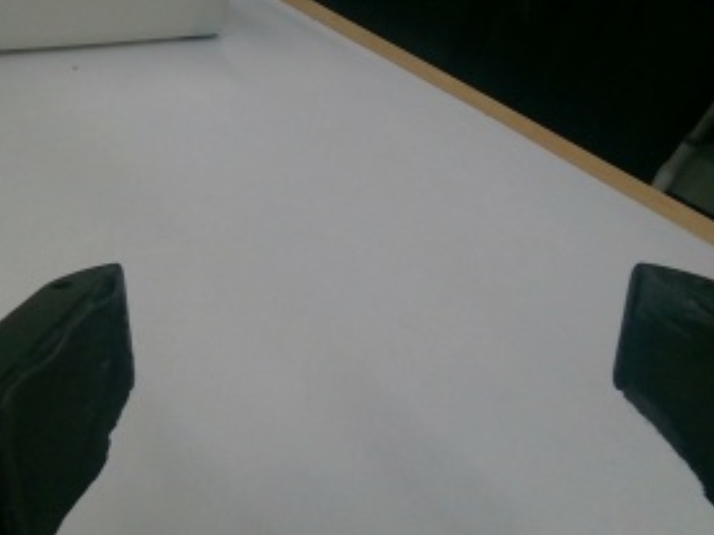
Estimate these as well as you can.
- which nearer the surface at (710,148) or the surface at (47,215): The surface at (47,215).
- the surface at (45,352) z distance from camera: 6.6 centimeters.
- the surface at (278,342)-the surface at (337,184) closer to camera: The surface at (278,342).
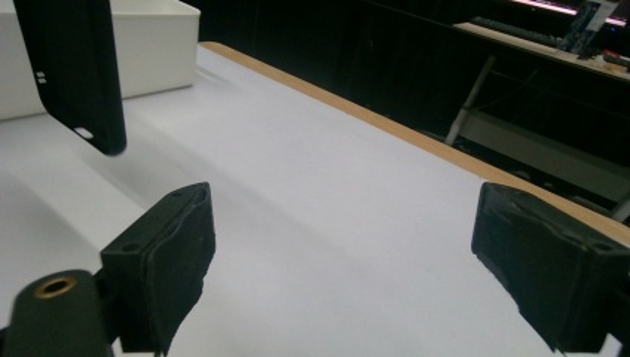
- which nearer the white bin at (155,45) or the surface at (348,66): The white bin at (155,45).
- the surface at (479,286) z distance from camera: 25.5 centimeters.
- the surface at (477,137)-the surface at (294,149) closer to camera: The surface at (294,149).
